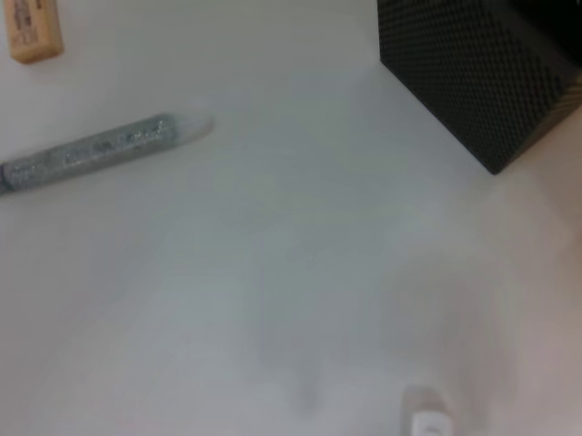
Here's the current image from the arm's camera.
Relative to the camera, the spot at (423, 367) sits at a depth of 22 cm.
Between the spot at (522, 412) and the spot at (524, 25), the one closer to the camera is the spot at (524, 25).
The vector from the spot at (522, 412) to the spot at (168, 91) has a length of 20 cm.
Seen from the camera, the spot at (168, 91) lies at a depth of 25 cm.
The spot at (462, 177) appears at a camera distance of 23 cm.
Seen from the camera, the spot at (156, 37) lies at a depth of 26 cm.
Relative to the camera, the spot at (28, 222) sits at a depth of 26 cm.
